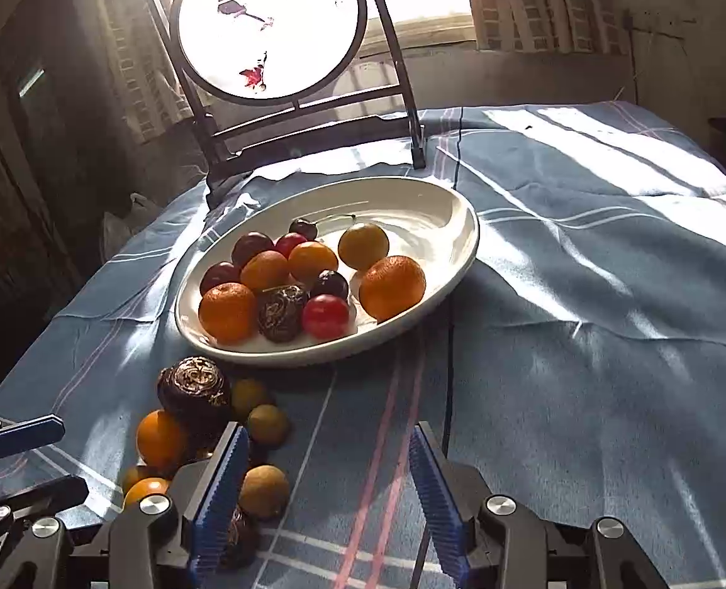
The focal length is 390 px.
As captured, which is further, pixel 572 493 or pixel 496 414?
pixel 496 414

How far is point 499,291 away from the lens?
0.260 meters

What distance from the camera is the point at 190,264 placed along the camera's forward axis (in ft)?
1.291

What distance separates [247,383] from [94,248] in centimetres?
195.1

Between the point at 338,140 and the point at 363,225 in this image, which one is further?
the point at 338,140

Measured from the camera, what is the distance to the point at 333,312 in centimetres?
24.5

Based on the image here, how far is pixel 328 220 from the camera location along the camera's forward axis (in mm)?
400

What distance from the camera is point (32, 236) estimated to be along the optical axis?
169.8cm

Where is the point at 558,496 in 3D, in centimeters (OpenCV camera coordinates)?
(8.9, 8.6, 13.9)

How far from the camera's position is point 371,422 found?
0.202 meters

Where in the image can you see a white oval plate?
[460, 232]

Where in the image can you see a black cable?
(448,383)

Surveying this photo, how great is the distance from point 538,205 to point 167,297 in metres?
0.380

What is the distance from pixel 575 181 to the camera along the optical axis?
37.9 cm

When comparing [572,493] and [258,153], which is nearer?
[572,493]

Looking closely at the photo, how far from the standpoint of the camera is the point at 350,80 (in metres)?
1.146

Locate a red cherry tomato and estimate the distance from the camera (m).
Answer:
[325, 315], 0.244 m

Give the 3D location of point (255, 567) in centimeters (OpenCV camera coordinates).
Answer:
(-4.8, 12.7, 14.3)

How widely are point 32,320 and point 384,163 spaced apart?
300.7 centimetres

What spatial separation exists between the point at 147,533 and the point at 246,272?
0.253 meters

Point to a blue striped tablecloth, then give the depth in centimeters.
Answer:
(611, 314), 21.5 centimeters

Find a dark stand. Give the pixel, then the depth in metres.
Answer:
(268, 25), 0.473 metres
